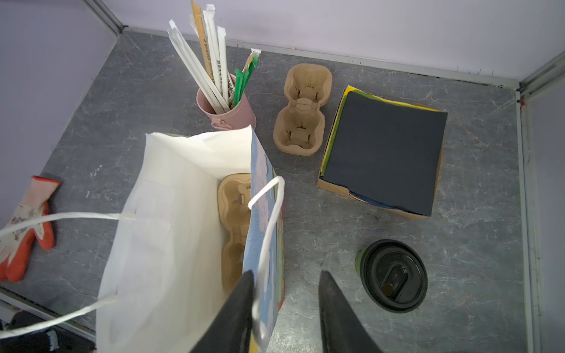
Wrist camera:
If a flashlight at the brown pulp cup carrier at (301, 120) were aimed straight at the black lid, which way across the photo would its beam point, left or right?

right

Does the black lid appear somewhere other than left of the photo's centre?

yes

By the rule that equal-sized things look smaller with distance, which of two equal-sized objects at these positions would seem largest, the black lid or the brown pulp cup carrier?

the black lid

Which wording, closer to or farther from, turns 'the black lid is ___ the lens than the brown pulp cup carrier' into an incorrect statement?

farther from

